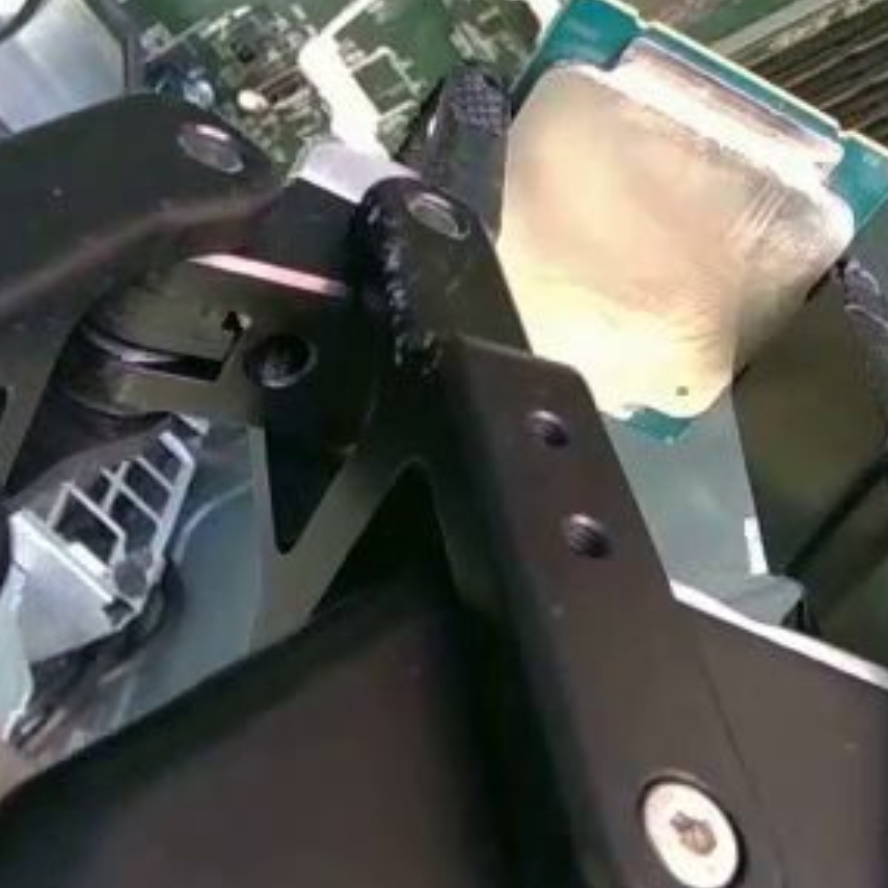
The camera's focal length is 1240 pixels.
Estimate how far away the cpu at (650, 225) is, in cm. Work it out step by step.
Actual size ≈ 4.0 cm
Opposite edges: (507, 142), (793, 307)
Size in the image = √((793 - 507)² + (307 - 142)²) = 330 px
Depth = focal length · actual size / size in the image = 1240 · 4.0 / 330 = 15.0 cm
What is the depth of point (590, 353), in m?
0.155
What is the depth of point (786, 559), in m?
0.131
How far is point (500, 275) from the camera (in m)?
0.109
